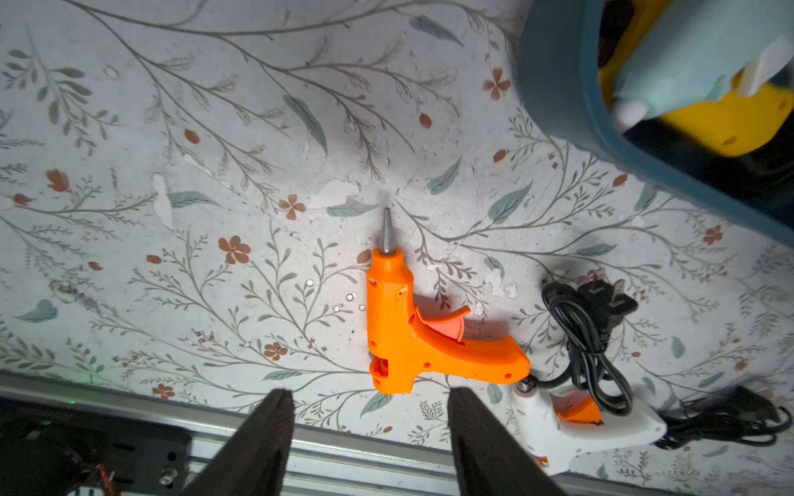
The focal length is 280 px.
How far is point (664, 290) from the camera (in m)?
0.208
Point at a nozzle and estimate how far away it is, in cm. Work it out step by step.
Location: (387, 233)
Edges: (388, 208), (388, 254)
Size in pixels = 254 - 208 = 46 px
Actual size ≈ 2.7 cm
Depth = focal length × actual size / size in pixels = 280 × 2.7 / 46 = 16.4 cm
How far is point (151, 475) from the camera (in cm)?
22.9
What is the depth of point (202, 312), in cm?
19.3
